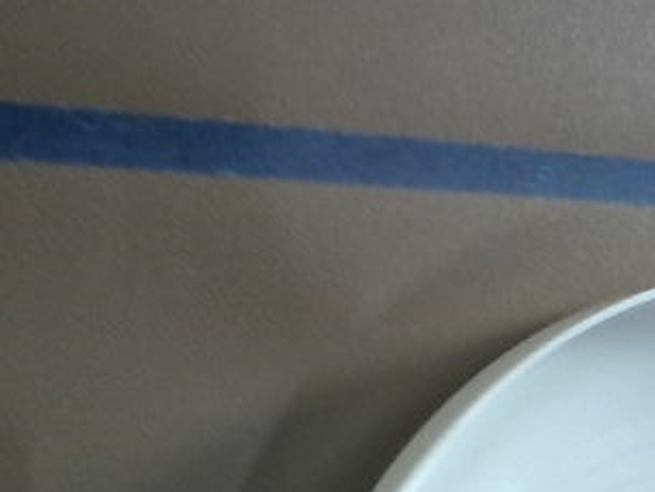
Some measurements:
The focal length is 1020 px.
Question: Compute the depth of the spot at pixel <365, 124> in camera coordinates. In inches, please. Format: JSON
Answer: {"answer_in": 8.0}

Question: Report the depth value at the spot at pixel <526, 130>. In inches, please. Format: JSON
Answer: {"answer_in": 8.6}

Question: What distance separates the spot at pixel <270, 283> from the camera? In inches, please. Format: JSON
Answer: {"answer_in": 8.0}

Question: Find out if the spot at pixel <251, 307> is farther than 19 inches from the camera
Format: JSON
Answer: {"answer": false}

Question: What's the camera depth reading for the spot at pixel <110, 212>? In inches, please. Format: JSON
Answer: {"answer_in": 7.5}

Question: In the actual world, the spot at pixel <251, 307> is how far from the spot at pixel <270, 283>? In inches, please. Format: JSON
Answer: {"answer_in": 0.2}

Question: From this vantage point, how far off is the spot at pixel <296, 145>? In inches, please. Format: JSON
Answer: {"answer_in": 7.8}

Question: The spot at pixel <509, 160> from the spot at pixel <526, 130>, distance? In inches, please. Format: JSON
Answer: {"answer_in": 0.3}

